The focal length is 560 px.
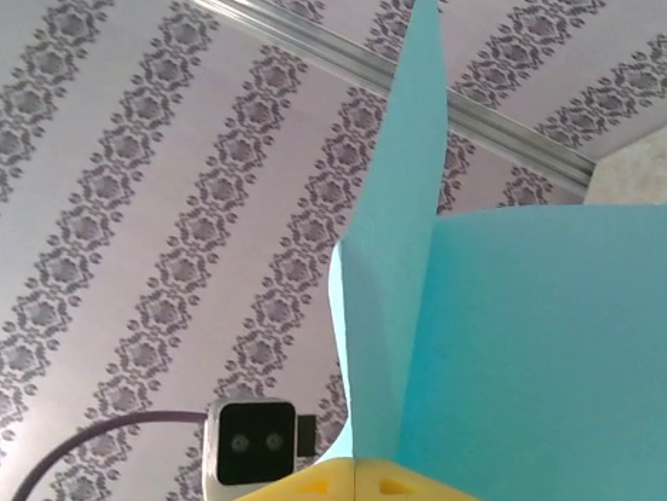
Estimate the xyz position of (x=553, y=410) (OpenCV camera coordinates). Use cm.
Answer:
(5.6, 4.1, 13.8)

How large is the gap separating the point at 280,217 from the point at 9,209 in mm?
339

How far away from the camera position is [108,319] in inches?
28.02

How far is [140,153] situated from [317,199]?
0.788ft

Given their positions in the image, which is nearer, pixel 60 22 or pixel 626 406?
pixel 626 406

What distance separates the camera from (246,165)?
762 millimetres

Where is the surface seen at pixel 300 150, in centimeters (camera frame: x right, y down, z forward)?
(-4.4, -13.6, 77.5)

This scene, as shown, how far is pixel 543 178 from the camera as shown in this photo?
81.2cm

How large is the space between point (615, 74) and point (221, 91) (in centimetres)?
49.1

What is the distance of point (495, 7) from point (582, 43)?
0.329 ft

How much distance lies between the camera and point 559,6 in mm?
565

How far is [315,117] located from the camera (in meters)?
0.783

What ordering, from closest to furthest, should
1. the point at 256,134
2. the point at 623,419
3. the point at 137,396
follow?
the point at 623,419 < the point at 137,396 < the point at 256,134

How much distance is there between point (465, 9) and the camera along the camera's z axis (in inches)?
24.61

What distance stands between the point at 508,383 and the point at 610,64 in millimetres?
580

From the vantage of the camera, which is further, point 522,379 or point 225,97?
point 225,97

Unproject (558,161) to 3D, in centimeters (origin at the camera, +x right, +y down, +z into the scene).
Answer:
(32.2, -12.7, 79.3)

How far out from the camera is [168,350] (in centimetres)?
71.6

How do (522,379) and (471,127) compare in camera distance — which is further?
(471,127)

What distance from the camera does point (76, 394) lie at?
694mm

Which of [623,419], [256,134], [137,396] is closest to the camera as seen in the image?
[623,419]

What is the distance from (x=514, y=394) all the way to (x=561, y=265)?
0.142ft

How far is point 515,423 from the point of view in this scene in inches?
5.35
